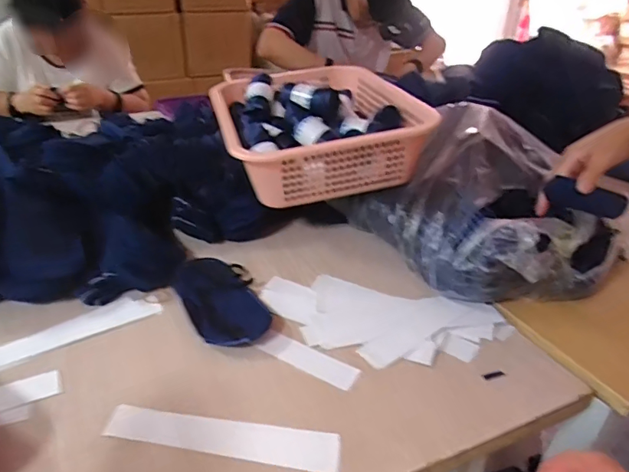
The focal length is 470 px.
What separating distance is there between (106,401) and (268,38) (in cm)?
120.5

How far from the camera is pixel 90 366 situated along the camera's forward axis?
0.49 meters

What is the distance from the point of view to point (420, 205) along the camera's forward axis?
656mm

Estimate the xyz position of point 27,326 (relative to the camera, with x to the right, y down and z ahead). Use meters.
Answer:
(-0.344, 0.108, 0.545)

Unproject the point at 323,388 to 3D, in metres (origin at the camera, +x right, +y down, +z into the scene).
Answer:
(0.009, 0.157, 0.486)

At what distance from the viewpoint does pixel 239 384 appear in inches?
19.08

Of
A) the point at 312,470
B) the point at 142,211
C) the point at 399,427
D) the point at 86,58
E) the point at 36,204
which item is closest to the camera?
the point at 312,470

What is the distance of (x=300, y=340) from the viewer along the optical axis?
0.55m

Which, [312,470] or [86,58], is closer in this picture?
[312,470]

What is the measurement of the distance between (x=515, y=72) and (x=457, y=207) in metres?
0.52

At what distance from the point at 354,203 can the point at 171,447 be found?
1.457ft

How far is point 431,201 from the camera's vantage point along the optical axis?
65.0 centimetres

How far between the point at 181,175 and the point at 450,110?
1.541 ft

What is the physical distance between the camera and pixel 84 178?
680 mm

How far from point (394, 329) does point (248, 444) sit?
0.21 metres

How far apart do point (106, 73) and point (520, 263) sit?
50.53 inches

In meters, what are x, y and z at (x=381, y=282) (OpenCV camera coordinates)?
(0.092, 0.064, 0.653)

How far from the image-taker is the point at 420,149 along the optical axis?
2.255 ft

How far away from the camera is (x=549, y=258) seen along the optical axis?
570 mm

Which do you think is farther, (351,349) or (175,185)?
(175,185)

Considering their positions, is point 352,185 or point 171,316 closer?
point 171,316

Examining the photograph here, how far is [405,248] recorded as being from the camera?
2.174 ft

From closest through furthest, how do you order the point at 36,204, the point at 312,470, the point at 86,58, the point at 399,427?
the point at 312,470 → the point at 399,427 → the point at 36,204 → the point at 86,58
